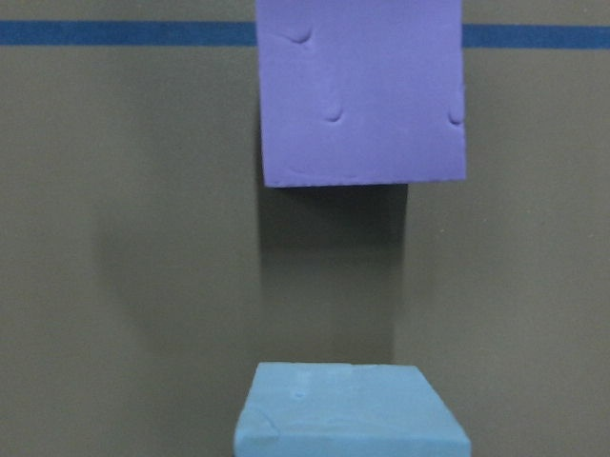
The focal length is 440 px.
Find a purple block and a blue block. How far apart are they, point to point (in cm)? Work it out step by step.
Purple block: at (362, 90), depth ≈ 13.0 cm
Blue block: at (349, 409), depth ≈ 12.2 cm
Offset in the image plane ≈ 9.1 cm
Depth offset = 13.0 - 12.2 = 0.8 cm
Distance = √(offset in the image plane² + depth offset²) = √(9.1² + 0.8²) = 9.1 cm
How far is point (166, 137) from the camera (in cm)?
18.5
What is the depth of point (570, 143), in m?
0.20
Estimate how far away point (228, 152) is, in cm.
18.7
